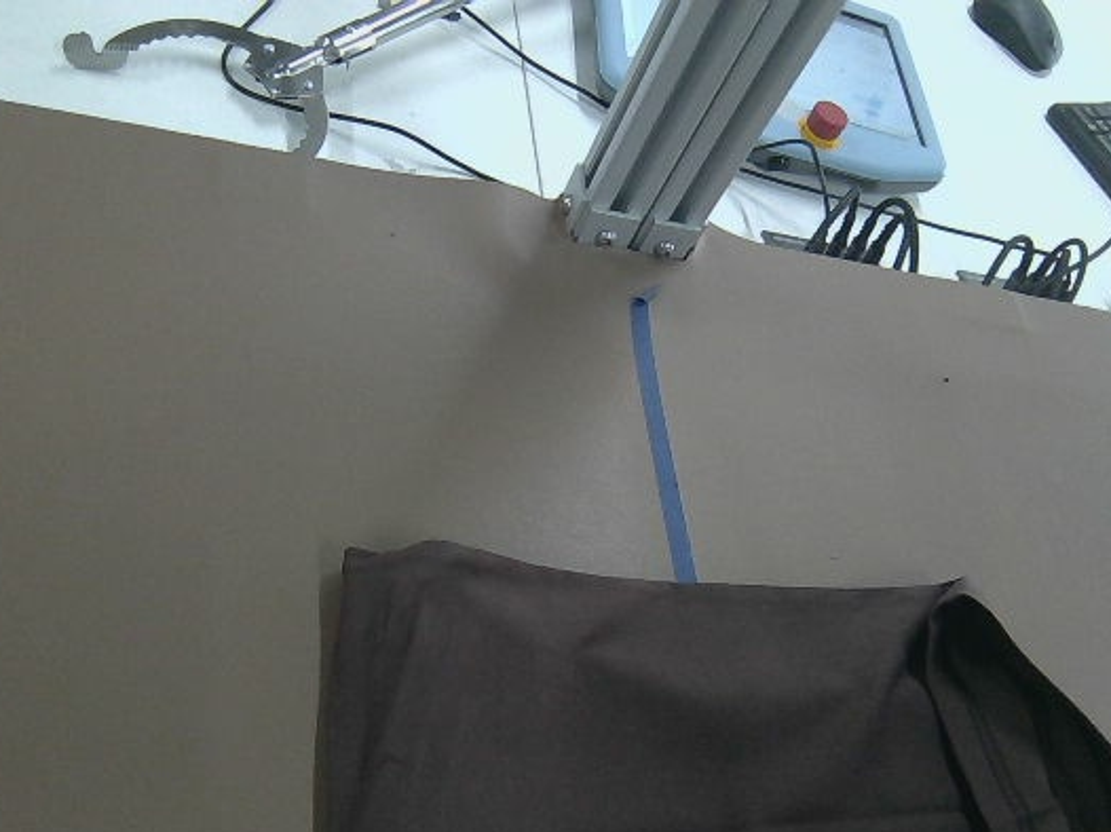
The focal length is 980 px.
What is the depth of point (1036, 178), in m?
0.864
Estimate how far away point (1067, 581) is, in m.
0.490
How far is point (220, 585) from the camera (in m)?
0.346
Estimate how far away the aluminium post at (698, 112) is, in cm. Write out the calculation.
True size ≈ 6.5 cm
Edge pixels: (631, 71), (753, 146)
Apparent size = √((753 − 631)² + (146 − 71)²) = 143 px
Depth = focal length × true size ÷ apparent size = 980 × 6.5 ÷ 143 = 44.5 cm
